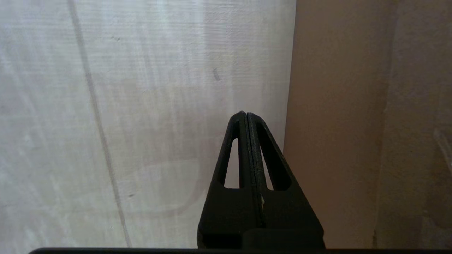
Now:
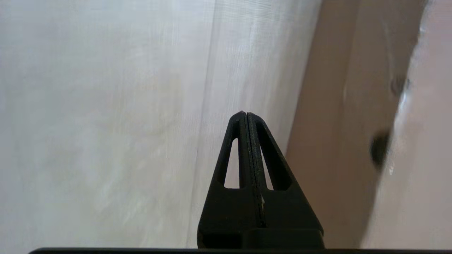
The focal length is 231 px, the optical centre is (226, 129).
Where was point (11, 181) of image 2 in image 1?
out of view
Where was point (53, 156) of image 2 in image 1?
out of view
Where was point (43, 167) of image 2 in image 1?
out of view
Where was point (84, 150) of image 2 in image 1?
out of view
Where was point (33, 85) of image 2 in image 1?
out of view
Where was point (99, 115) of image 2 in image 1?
out of view
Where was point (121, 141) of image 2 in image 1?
out of view
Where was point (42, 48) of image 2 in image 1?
out of view
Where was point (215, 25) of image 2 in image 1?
out of view
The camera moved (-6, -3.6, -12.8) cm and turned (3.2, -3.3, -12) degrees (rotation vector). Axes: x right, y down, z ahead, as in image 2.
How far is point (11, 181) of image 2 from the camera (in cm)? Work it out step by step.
In image 1: out of view, so can't triangulate
Depth ≈ 31.4 cm
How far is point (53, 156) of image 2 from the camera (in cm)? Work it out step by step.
In image 1: out of view, so can't triangulate
Depth ≈ 31.2 cm
